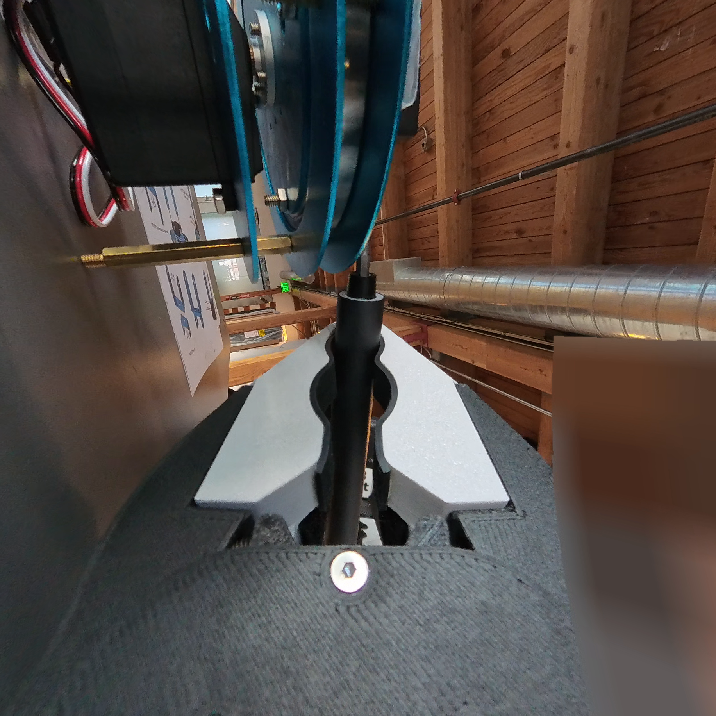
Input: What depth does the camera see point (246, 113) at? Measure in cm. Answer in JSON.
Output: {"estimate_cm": 7.9}
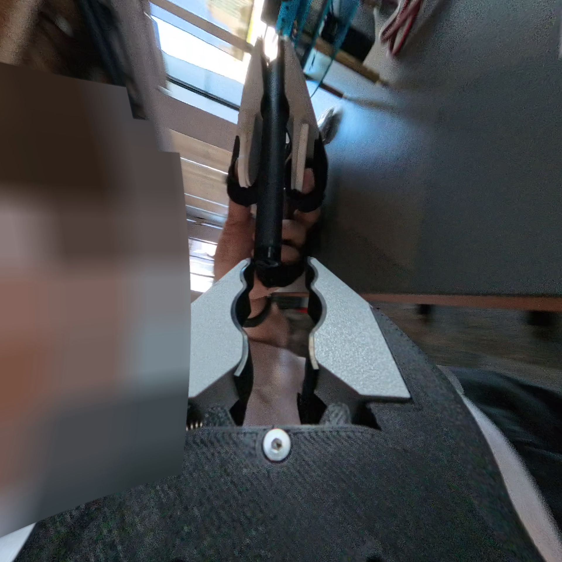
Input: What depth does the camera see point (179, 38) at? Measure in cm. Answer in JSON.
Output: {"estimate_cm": 360.3}
